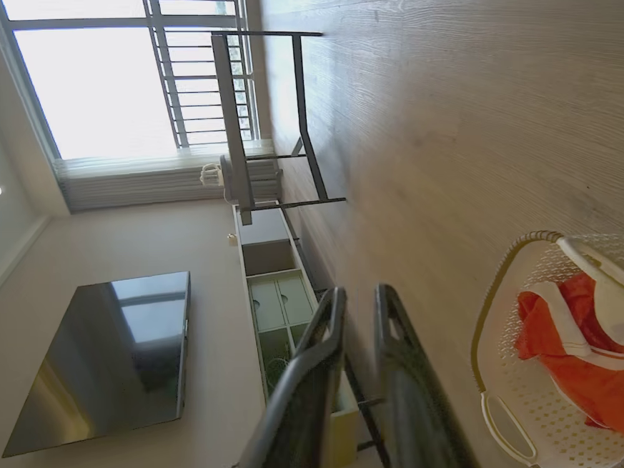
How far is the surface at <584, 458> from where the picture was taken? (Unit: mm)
Depth: 408 mm.
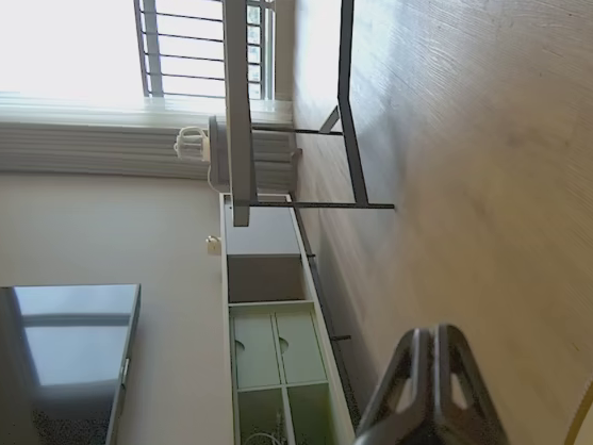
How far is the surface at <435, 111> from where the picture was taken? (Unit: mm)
Depth: 1258 mm.
